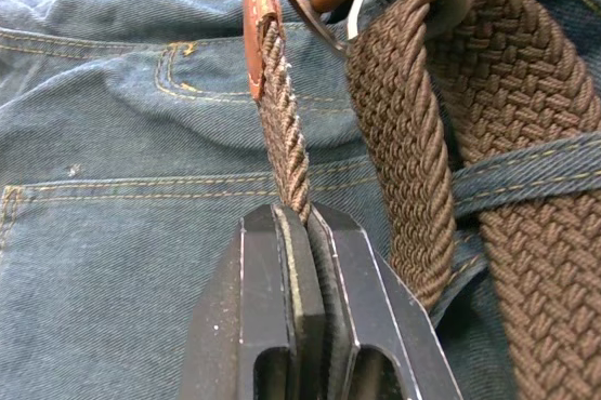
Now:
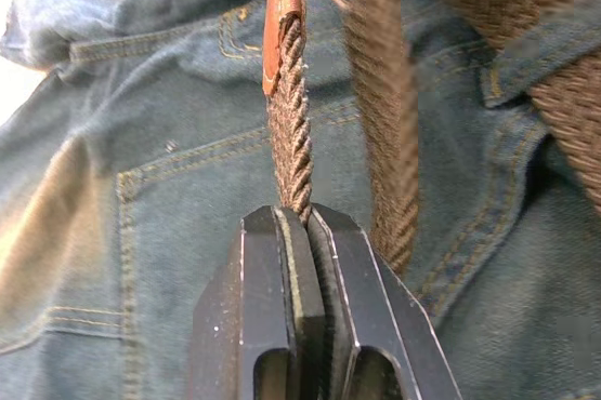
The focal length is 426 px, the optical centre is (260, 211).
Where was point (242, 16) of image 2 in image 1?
[187, 51]
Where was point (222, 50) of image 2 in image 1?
[156, 80]
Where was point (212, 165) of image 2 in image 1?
[113, 205]
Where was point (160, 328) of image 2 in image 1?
[1, 384]
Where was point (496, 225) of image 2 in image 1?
hidden
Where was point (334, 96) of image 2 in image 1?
[260, 165]
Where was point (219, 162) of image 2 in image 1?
[121, 203]
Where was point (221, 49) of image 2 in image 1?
[156, 79]
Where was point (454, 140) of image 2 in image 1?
hidden
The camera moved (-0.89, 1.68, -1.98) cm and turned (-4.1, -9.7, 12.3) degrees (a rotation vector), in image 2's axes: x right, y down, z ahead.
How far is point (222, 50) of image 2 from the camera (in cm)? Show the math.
Match in image 1: (156, 80)
Lens distortion: small
Without the rotation = (156, 80) rotated by (4.1, 9.7, -12.3) degrees = (200, 68)
Disparity in x = 200 - 222 = -22 px
Pixels from centre = 200 - 260 = -60 px
Depth = (focal length * move right - pixels from centre * move ahead) / disparity = (426 * (-0.89) - (-60) * (-1.98)) / (-22) = (-379.14 - 118.8) / (-22) = -497.94 / (-22) = 22.6 cm
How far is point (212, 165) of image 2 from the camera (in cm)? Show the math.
Match in image 1: (113, 205)
Lens distortion: small
Without the rotation = (113, 205) rotated by (4.1, 9.7, -12.3) degrees = (188, 198)
Disparity in y = 198 - 165 = 33 px
Pixels from centre = 198 - 211 = -13 px
Depth = (focal length * move down - pixels from centre * move ahead) / disparity = (426 * 1.68 - (-13) * (-1.98)) / 33 = (715.68 - 25.74) / 33 = 689.94 / 33 = 20.9 cm
